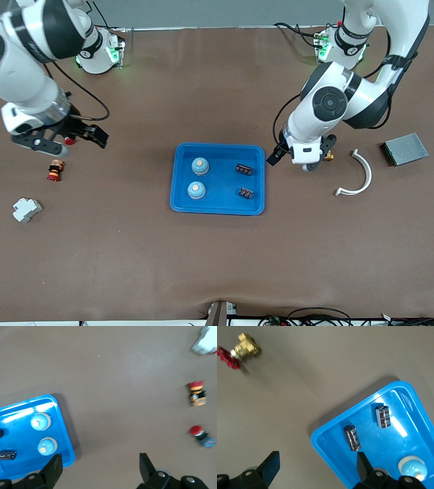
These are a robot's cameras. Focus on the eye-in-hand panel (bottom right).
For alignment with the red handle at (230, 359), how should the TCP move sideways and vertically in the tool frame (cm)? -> Left 19.5 centimeters / up 15.6 centimeters
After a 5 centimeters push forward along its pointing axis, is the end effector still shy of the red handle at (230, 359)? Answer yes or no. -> Yes
